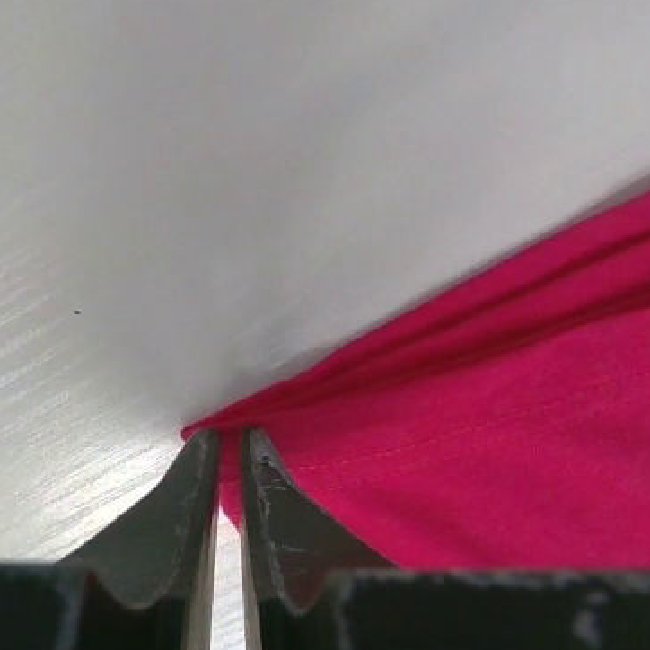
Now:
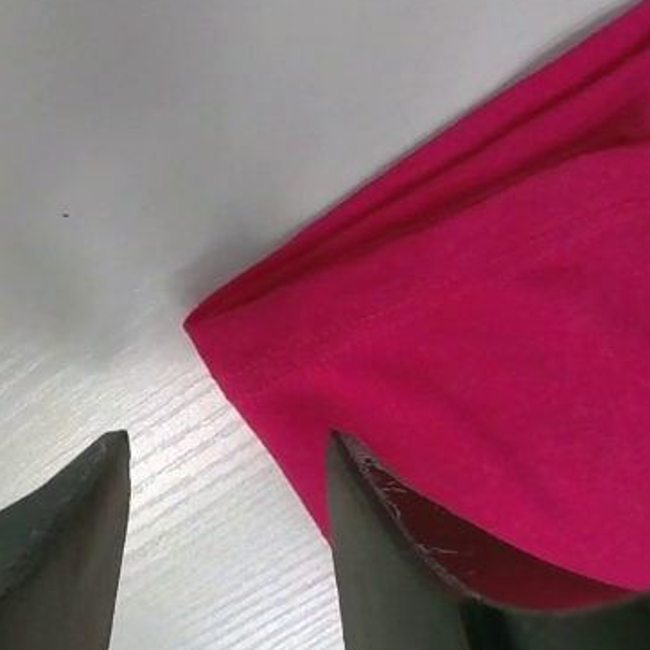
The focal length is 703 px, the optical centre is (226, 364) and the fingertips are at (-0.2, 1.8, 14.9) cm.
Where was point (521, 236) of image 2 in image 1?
[571, 386]
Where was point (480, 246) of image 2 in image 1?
[523, 392]
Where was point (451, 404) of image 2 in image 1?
[472, 549]
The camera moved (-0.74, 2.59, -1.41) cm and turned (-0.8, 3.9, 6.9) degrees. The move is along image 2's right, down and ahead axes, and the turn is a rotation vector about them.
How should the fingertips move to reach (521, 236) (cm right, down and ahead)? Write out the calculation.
Same point in image 1: (571, 386)
Lens distortion: small
Without the rotation = (571, 386) rotated by (0.8, -3.9, -6.9) degrees = (513, 338)
Disparity in y = 338 - 236 = 102 px
Pixels from centre = 338 - 364 = -26 px
Depth = (focal length * move down - pixels from centre * move ahead) / disparity = (703 * 2.59 - (-26) * (-1.41)) / 102 = (1820.77 - 36.66) / 102 = 1784.11 / 102 = 17.5 cm
Right of the camera = (x - centre x) * depth / focal length = (521 - 226) * 17.5 / 703 = 7.3 cm
Down from the camera = (y - centre y) * depth / focal length = (236 - 364) * 17.5 / 703 = -3.2 cm
From the fingertips = (right, down, depth) - fingertips = (7.3, -3.2, 17.5) - (-0.2, 1.8, 14.9) = (7.5, -5.0, 2.6) cm
Between the fingers? no
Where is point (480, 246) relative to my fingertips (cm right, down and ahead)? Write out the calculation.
Same point in image 1: (523, 392)
Lens distortion: small
Without the rotation = (523, 392) rotated by (0.8, -3.9, -6.9) degrees = (469, 349)
Disparity in y = 349 - 246 = 103 px
Pixels from centre = 349 - 364 = -15 px
Depth = (focal length * move down - pixels from centre * move ahead) / disparity = (703 * 2.59 - (-15) * (-1.41)) / 103 = (1820.77 - 21.15) / 103 = 1799.62 / 103 = 17.5 cm
Right of the camera = (x - centre x) * depth / focal length = (480 - 226) * 17.5 / 703 = 6.3 cm
Down from the camera = (y - centre y) * depth / focal length = (246 - 364) * 17.5 / 703 = -2.9 cm
From the fingertips = (right, down, depth) - fingertips = (6.3, -2.9, 17.5) - (-0.2, 1.8, 14.9) = (6.5, -4.7, 2.6) cm
Between the fingers? no
